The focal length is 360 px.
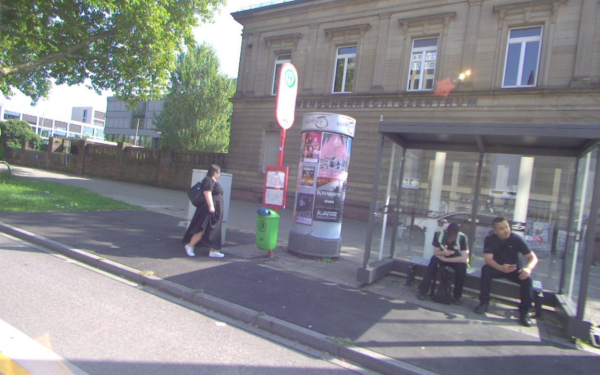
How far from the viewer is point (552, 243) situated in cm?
1194

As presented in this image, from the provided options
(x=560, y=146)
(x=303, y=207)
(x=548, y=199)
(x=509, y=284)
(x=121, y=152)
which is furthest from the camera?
(x=121, y=152)

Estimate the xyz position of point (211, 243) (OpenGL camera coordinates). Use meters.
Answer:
(-1.54, -0.94, -6.13)

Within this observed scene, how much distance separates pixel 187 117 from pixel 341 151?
3293 cm

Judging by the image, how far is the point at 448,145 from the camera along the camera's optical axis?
20.5 feet

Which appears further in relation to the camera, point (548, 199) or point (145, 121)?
point (145, 121)

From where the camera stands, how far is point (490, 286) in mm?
4988

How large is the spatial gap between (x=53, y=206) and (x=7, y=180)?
778 centimetres

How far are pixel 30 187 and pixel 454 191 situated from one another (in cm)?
1606

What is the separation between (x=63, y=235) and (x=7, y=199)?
5.09m

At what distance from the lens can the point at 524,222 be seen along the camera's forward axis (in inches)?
227

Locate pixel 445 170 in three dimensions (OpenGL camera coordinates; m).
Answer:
(2.57, 0.29, -6.34)

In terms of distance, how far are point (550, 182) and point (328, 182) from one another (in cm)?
946

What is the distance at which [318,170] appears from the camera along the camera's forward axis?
701cm

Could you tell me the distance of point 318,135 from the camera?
7043 millimetres

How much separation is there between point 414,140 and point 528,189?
1.96 meters

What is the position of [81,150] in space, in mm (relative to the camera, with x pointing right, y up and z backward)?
(-16328, 2665, -26339)

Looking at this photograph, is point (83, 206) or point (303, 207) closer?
point (303, 207)

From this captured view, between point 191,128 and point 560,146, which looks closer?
point 560,146

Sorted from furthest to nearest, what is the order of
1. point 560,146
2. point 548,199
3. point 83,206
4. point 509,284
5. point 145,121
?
point 145,121, point 548,199, point 83,206, point 560,146, point 509,284

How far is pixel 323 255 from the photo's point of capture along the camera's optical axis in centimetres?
696

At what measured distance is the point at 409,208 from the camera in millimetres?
14468

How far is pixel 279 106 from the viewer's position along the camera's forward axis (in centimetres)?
657
